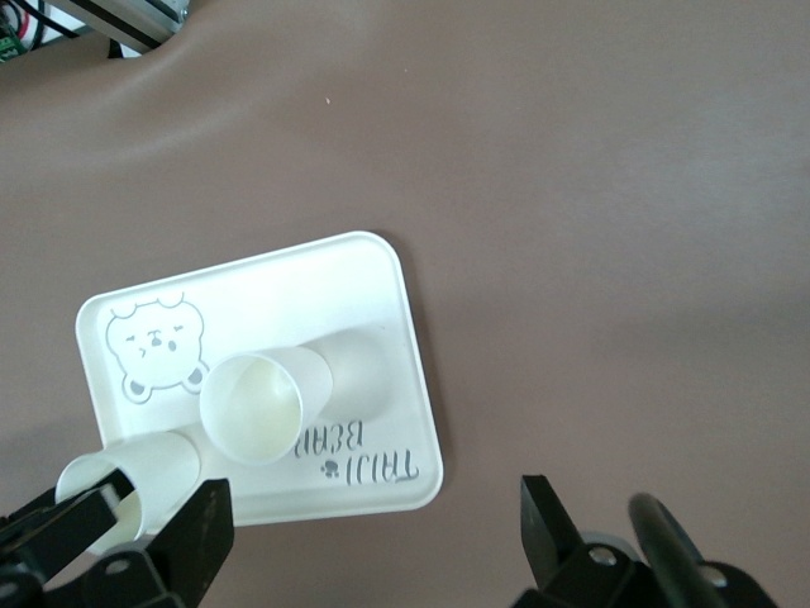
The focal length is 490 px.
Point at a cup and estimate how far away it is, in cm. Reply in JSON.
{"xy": [262, 395], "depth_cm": 40.3}
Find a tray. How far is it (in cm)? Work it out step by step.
Pixel: (330, 297)
Edge pixels: (230, 264), (287, 520)
Span in pixels = √((287 − 230)² + (520 − 264)²) = 262 px
Physical span ≈ 22.3 cm
Depth = focal length × physical span / span in pixels = 490 × 22.3 / 262 = 41.7 cm
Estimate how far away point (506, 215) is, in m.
0.358
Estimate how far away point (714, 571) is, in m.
0.095
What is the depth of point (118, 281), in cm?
43.8
